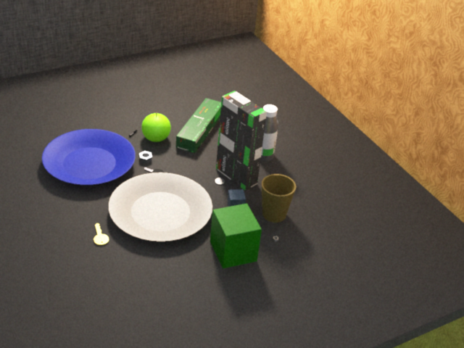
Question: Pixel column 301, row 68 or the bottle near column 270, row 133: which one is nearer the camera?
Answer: bottle near column 270, row 133

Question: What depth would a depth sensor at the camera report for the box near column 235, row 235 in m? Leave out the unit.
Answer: 1.30

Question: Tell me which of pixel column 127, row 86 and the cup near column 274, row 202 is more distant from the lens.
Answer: pixel column 127, row 86

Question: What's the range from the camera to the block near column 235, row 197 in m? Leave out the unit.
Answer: 1.46

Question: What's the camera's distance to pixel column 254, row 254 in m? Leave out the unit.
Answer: 1.35

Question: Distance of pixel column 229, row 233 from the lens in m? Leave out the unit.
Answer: 1.30

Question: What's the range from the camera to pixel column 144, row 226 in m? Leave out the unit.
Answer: 1.41

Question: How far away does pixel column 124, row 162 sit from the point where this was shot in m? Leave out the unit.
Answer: 1.55

